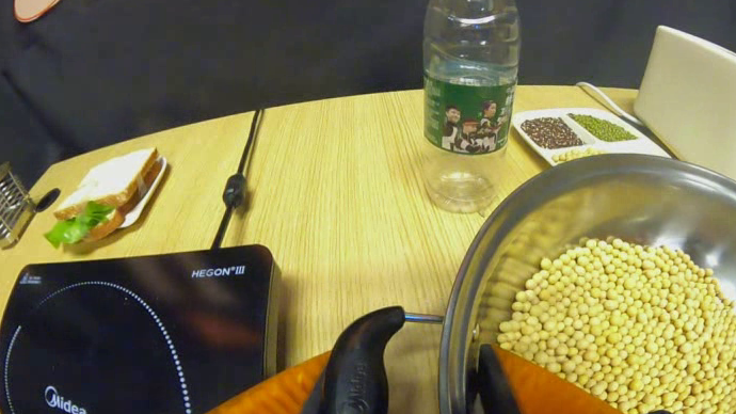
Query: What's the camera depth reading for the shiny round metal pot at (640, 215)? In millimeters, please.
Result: 148 millimeters
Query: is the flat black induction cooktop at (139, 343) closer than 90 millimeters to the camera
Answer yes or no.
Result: no
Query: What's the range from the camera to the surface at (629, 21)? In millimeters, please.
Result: 370 millimeters
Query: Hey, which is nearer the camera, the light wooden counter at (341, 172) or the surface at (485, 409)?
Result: the surface at (485, 409)
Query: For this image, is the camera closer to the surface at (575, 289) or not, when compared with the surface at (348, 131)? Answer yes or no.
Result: yes
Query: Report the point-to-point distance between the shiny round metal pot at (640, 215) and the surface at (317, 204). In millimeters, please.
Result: 230 millimeters
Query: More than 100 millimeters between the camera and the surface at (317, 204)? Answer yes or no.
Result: yes
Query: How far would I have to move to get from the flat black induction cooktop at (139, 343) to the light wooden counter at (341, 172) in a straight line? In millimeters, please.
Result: 223 millimeters
